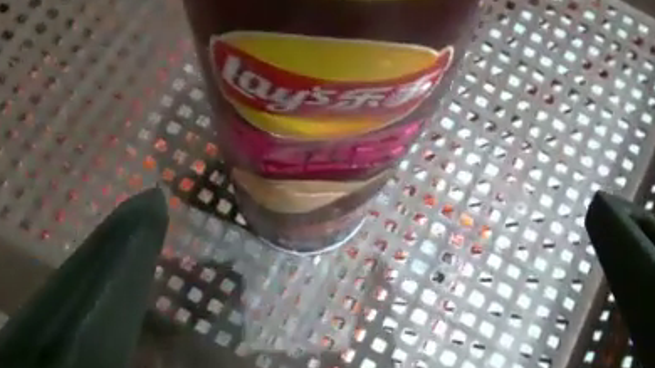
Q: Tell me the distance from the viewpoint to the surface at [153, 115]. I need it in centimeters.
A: It's about 28.2 cm away.
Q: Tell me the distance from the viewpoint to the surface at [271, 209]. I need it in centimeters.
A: It's about 20.1 cm away.
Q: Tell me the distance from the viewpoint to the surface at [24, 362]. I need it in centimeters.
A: It's about 7.0 cm away.
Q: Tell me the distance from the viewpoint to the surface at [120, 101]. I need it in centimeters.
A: It's about 28.3 cm away.
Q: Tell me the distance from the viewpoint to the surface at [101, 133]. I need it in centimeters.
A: It's about 27.6 cm away.
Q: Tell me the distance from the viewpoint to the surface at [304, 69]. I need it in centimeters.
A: It's about 10.1 cm away.
